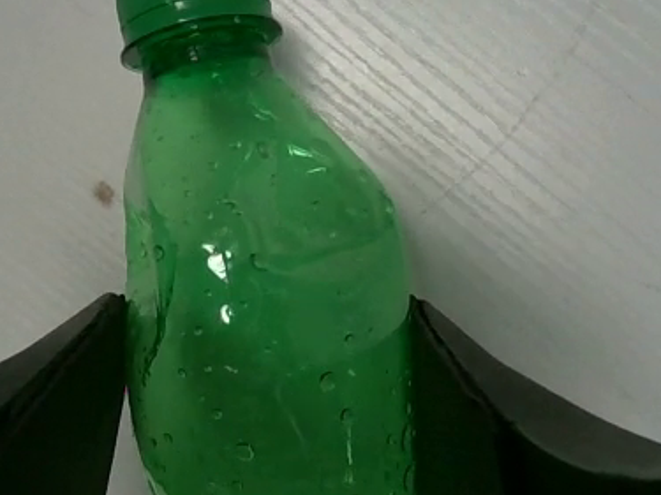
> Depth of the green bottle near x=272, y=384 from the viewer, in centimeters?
about 11.7 cm
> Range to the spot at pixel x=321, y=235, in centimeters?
about 12.3 cm
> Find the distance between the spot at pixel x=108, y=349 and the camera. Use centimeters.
about 11.8 cm
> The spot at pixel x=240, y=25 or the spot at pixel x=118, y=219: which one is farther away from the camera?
the spot at pixel x=118, y=219
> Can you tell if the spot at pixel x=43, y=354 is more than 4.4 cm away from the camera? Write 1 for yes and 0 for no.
1
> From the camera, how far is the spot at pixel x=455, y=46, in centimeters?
about 17.2 cm
